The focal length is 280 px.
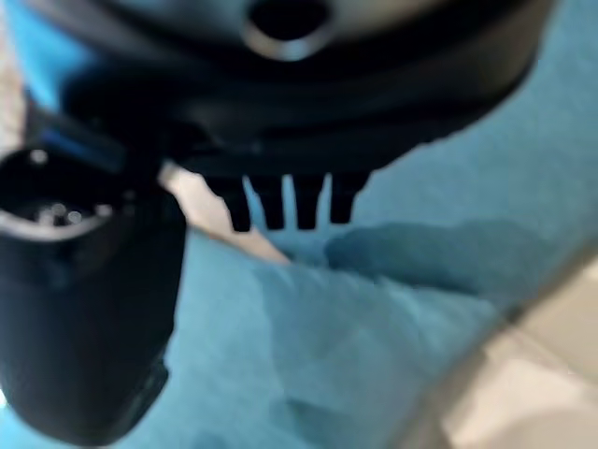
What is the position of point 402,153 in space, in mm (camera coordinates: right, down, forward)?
(26, -20, 71)

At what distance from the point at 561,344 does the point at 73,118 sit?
0.793ft

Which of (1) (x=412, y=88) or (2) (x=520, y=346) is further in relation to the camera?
(2) (x=520, y=346)

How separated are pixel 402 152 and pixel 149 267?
0.065 metres

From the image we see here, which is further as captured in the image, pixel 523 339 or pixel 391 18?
pixel 523 339

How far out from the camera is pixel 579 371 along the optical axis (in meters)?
0.157

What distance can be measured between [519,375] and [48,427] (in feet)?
0.708

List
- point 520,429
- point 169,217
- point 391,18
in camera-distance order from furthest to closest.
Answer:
point 520,429, point 169,217, point 391,18

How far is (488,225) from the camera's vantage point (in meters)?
0.189

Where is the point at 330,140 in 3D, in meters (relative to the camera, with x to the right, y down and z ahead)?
(0.007, -0.020, 0.061)

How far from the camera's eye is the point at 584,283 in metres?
0.170

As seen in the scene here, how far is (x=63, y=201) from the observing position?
0.149 feet

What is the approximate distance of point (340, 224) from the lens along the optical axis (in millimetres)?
125

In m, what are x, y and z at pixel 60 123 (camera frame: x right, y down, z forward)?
(-0.038, -0.018, 0.045)

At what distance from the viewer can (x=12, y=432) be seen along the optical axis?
16.6 cm

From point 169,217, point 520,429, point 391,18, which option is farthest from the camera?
point 520,429

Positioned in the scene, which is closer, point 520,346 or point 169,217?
point 169,217

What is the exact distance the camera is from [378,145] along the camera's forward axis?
0.066 metres

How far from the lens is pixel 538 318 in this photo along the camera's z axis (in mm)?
174

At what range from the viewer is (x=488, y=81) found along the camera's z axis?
5.2 centimetres

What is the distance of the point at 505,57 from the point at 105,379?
0.346 ft

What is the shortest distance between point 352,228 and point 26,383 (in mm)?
182

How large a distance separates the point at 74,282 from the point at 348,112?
2.27 inches
